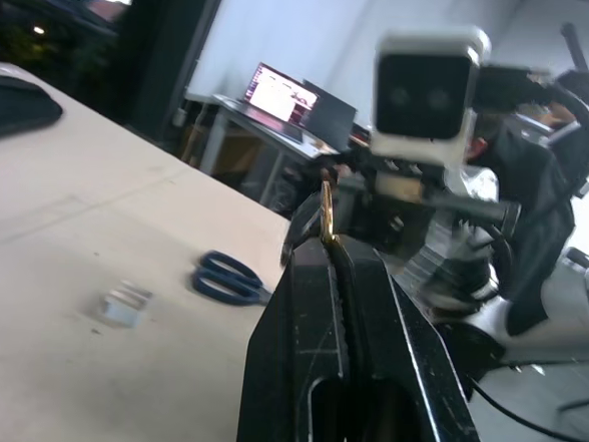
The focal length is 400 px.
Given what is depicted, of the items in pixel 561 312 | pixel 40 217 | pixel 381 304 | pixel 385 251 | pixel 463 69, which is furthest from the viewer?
pixel 40 217

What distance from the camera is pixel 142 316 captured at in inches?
12.58

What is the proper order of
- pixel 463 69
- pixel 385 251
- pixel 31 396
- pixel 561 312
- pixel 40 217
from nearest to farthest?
pixel 463 69 < pixel 385 251 < pixel 31 396 < pixel 561 312 < pixel 40 217

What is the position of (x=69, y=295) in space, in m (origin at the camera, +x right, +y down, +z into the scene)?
(-0.174, 0.058, 0.303)

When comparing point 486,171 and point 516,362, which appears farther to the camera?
point 516,362

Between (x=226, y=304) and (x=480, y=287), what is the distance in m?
0.23

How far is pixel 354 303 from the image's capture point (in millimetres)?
67

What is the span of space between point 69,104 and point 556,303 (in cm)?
72.8

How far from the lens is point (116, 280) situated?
0.34m

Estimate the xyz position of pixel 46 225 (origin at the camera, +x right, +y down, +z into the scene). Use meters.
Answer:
(-0.230, 0.004, 0.363)

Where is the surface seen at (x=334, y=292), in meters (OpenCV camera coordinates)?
(0.007, 0.013, 0.070)

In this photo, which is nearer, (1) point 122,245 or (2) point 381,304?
(2) point 381,304

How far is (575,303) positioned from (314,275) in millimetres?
314

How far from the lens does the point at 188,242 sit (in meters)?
0.45

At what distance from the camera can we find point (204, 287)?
0.38 meters

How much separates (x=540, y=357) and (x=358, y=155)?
254 mm

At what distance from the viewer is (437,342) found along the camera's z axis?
6.4 centimetres

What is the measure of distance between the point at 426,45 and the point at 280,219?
52.2cm

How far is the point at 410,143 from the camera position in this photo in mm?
172

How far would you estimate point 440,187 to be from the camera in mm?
165

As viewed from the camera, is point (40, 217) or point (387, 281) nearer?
point (387, 281)

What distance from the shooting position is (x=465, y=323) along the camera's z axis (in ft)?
1.05

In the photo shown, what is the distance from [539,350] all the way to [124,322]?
330 mm
